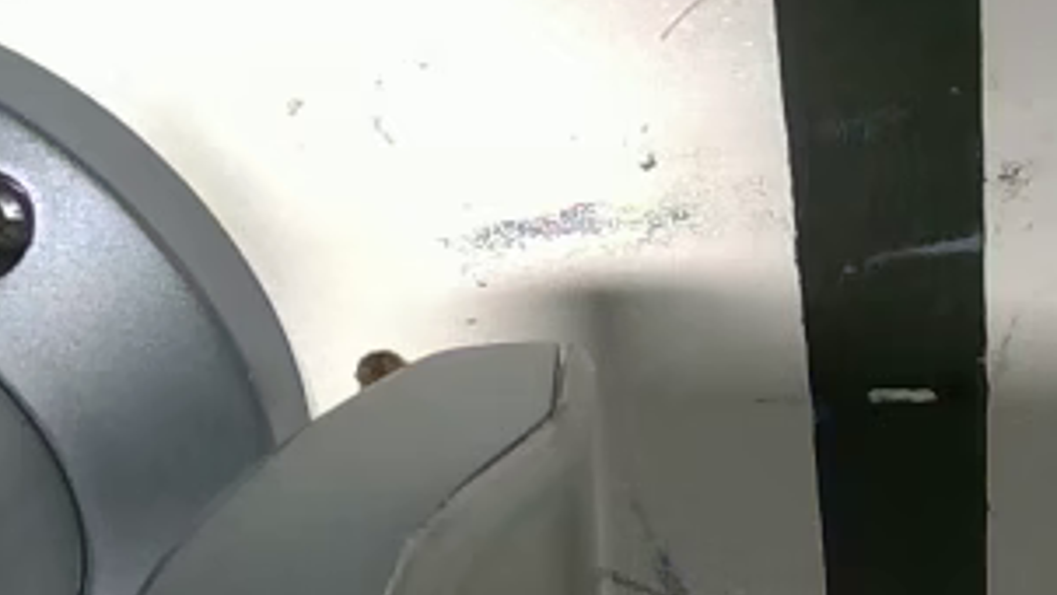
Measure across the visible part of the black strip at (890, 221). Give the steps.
True size ≈ 1.9 cm
Opposite edges: (799, 228), (981, 215)
Apparent size = √((981 - 799)² + (228 - 215)²) = 182 px
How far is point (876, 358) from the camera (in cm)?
15.7
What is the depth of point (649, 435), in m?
0.169
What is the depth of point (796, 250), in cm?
15.1
